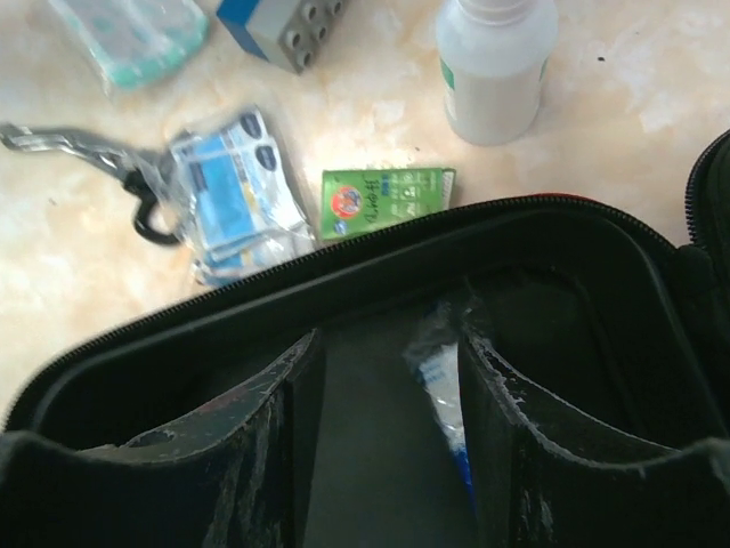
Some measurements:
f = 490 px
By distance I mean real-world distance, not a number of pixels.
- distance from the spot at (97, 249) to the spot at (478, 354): 24 cm
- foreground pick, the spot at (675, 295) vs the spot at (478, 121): The spot at (675, 295)
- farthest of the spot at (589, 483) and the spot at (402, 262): The spot at (402, 262)
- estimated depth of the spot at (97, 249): 28 cm
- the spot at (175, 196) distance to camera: 27 cm
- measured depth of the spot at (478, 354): 12 cm
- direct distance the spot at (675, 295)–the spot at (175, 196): 24 cm
